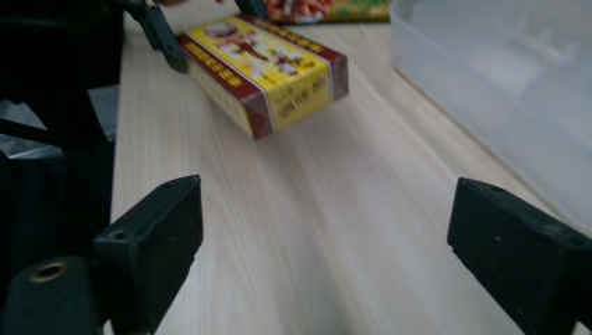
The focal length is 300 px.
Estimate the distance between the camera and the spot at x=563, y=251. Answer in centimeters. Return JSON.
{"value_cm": 6.0}
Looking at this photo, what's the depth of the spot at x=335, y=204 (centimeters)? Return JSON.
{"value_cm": 19.9}
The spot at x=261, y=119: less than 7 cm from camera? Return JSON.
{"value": false}
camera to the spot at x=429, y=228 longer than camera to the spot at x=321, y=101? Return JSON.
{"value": true}
